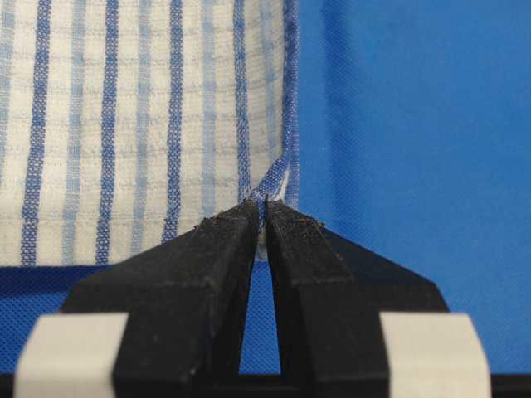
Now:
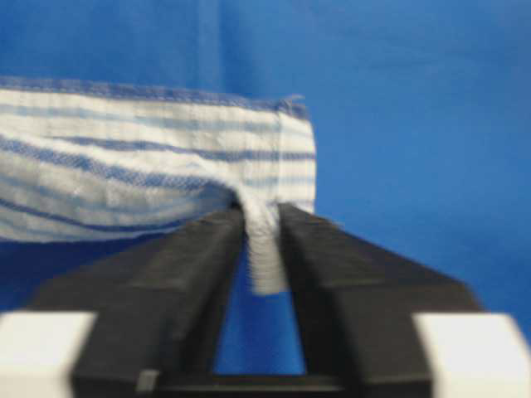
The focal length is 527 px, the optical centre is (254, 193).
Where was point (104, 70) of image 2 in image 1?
out of view
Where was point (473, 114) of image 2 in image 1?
out of view
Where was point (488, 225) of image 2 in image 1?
out of view
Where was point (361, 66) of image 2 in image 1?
out of view
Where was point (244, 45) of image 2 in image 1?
out of view
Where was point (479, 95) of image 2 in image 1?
out of view
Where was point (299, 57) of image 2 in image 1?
out of view
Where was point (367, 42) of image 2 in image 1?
out of view
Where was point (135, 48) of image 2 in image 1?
out of view
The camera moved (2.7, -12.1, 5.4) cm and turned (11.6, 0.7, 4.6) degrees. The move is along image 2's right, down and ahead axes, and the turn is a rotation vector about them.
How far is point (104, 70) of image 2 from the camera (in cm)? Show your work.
Match in image 1: out of view, so can't triangulate
Estimated depth ≈ 25.0 cm
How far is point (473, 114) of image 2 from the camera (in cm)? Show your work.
Match in image 1: out of view, so can't triangulate
Estimated depth ≈ 26.3 cm
